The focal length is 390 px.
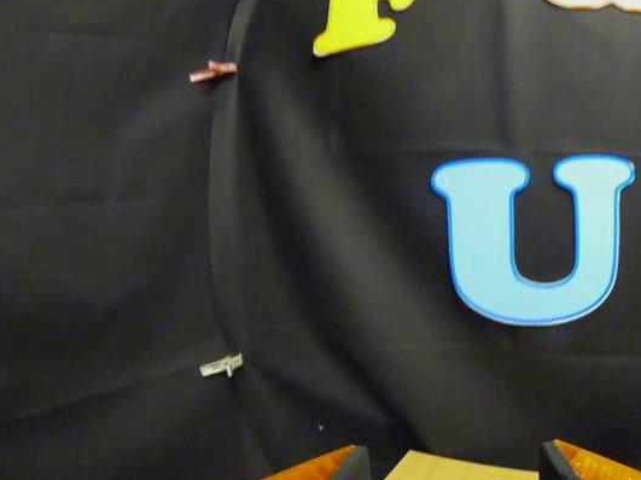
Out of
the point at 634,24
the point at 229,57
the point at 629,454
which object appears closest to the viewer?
the point at 634,24

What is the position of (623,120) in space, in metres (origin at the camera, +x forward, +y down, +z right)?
(0.453, -0.241, 0.462)

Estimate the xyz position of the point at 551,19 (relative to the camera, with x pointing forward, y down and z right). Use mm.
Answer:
(498, -471, 360)

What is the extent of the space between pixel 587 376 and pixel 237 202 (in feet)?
2.728

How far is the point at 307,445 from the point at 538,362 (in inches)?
24.80

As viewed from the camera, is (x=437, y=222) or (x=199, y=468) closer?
(x=437, y=222)

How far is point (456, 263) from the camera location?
0.647 metres

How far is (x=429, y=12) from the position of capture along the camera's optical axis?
24.56 inches

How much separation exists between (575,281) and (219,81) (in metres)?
0.937

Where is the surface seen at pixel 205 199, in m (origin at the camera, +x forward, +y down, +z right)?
(0.868, -0.106, -0.271)

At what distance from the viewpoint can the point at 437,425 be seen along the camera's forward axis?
0.678m

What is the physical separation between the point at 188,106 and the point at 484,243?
73.4 centimetres

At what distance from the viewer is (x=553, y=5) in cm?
48.9

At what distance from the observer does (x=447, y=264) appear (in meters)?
0.657

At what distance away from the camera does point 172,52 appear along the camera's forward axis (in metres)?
0.769

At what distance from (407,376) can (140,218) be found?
0.652 meters

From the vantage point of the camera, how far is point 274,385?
0.882 m

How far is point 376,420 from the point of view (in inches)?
30.21

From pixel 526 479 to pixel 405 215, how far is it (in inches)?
24.84

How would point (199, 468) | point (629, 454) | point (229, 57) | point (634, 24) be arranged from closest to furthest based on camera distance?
point (634, 24) < point (629, 454) < point (199, 468) < point (229, 57)

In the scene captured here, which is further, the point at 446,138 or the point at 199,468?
the point at 199,468

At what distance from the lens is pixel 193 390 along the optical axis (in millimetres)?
783

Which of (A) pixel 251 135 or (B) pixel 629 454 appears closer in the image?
(B) pixel 629 454
